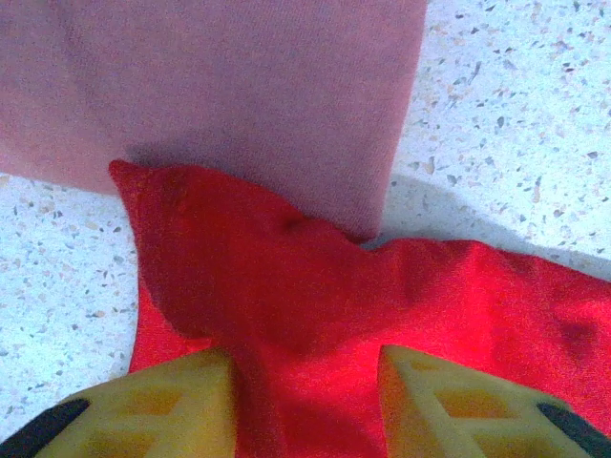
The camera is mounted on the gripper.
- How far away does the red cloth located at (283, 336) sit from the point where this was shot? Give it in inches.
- 4.3 inches.
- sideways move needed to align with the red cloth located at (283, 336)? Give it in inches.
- 0.3 inches to the left.
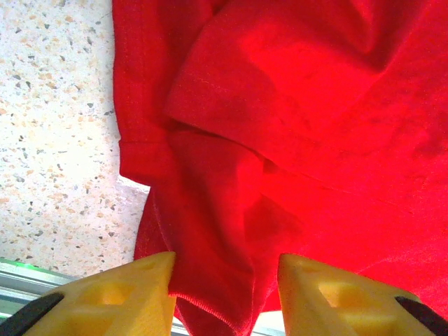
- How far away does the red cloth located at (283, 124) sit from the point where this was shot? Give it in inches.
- 5.7 inches.
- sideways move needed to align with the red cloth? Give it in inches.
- 1.1 inches to the right.
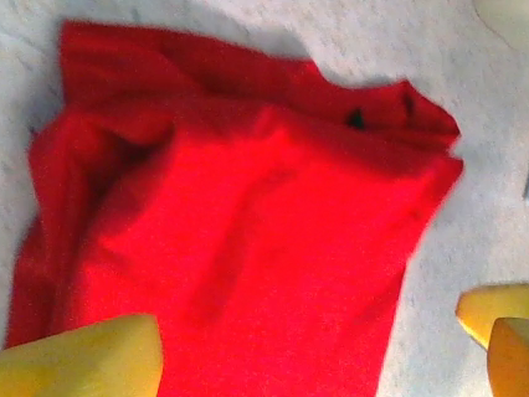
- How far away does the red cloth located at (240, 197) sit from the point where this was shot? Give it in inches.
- 7.4 inches.
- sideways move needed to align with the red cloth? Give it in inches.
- 1.3 inches to the left.
